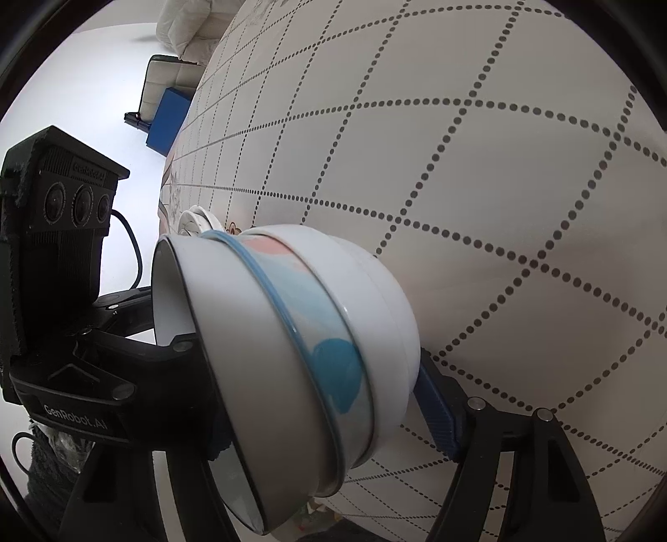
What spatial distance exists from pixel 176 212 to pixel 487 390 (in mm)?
592

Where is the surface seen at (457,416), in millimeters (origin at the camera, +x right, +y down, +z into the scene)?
(41, 43, 68)

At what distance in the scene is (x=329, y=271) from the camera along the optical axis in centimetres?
7.2

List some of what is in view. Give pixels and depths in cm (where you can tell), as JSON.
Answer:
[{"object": "blue box", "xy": [171, 121], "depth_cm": 74.6}, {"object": "pale seat", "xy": [167, 84]}]

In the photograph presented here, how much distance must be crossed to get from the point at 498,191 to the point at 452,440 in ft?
0.282

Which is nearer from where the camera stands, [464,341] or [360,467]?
[464,341]

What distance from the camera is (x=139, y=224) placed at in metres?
0.795

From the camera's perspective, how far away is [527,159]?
62mm

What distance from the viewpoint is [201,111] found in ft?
0.911

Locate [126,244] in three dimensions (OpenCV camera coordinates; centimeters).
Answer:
(-79.5, -15.2, 75.2)

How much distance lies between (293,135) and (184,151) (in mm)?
361

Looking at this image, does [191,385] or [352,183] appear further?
[352,183]

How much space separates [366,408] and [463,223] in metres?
0.074

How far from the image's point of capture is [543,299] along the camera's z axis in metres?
0.069

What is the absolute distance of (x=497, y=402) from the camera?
87mm

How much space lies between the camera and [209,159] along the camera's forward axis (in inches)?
10.51

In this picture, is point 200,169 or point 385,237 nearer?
point 385,237

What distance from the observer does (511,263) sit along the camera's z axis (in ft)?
0.252
